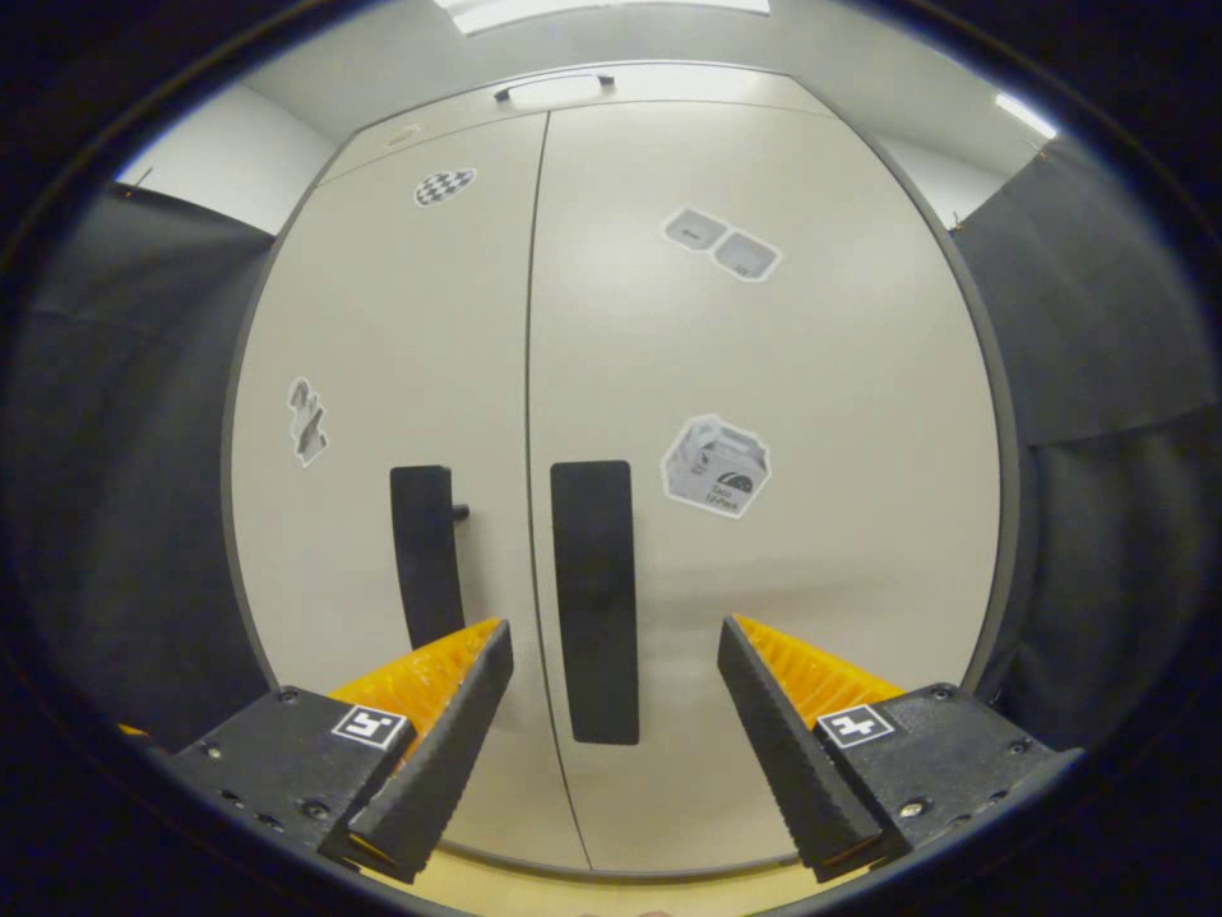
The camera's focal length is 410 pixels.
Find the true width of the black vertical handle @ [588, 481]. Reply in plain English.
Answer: Looks like 2.9 cm.
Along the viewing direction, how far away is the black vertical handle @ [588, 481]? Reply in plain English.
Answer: The depth is 14.5 cm.
